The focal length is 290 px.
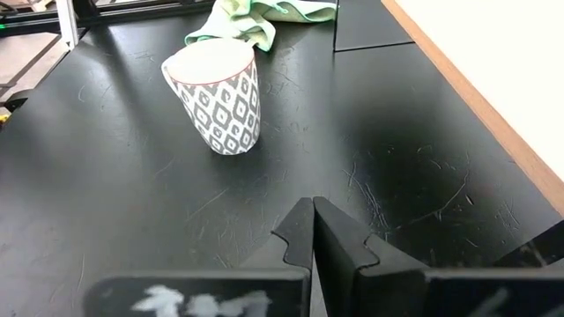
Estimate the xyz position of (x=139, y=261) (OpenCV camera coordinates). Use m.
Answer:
(-0.127, 0.091, 0.252)

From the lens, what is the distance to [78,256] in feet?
0.851

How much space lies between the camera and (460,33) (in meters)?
0.187

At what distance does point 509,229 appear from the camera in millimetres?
240

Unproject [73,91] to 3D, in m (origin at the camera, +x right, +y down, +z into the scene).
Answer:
(-0.336, -0.110, 0.452)

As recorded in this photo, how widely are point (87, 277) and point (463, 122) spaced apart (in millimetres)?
418

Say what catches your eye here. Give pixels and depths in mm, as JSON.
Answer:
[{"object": "white mug", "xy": [216, 95], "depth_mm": 260}]

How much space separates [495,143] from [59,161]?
0.508 meters

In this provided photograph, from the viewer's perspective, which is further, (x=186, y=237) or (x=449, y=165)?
(x=449, y=165)

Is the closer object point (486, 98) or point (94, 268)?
point (486, 98)

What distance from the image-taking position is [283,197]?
283mm

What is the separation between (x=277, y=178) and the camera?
300 millimetres

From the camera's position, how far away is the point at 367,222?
25.7 centimetres

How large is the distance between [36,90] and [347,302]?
59.6 cm

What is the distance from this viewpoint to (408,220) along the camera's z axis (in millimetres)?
254

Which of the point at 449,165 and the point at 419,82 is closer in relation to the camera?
the point at 449,165

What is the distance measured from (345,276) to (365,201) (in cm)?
22.0

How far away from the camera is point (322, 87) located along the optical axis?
40.2cm
